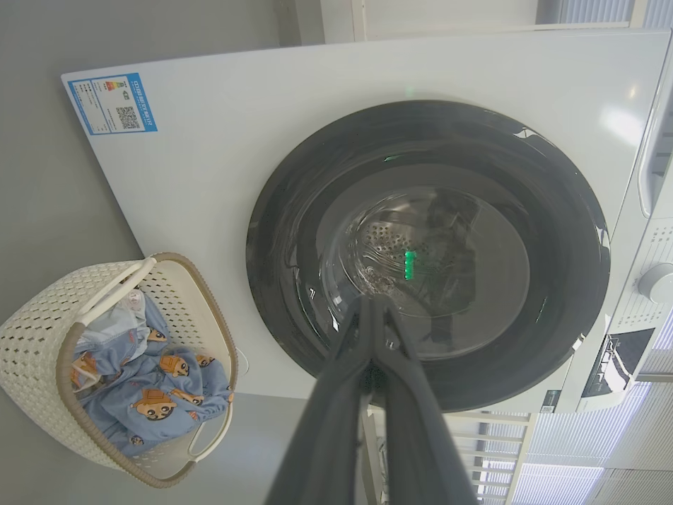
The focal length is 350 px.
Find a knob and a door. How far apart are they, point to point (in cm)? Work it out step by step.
Knob: at (662, 282), depth ~ 42.6 cm
Door: at (283, 229), depth ~ 44.4 cm
Gap across the image ~ 47.8 cm
Depth gap = 44.4 - 42.6 = 1.8 cm
Straight-line distance = sqrt(gap across the image**2 + depth gap**2) = sqrt(47.8**2 + 1.8**2) = 47.8 cm
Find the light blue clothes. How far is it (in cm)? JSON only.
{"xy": [156, 392], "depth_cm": 45.3}
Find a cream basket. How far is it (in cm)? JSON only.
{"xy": [29, 343], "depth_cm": 32.8}
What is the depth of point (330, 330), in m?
0.527
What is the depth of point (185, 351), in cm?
54.0
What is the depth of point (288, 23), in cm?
88.1
